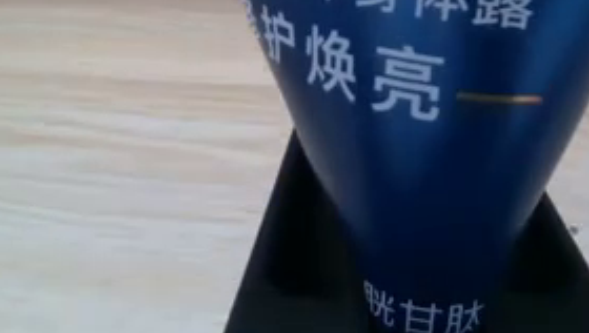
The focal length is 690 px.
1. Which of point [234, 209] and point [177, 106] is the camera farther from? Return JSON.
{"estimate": "point [177, 106]"}
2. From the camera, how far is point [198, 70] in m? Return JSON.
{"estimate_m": 0.327}
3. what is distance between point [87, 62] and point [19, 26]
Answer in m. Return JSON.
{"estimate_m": 0.058}
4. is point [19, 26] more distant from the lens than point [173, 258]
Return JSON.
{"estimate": true}
